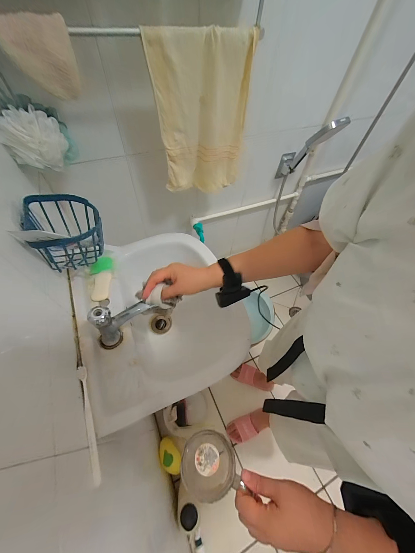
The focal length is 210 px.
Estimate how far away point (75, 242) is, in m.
0.391
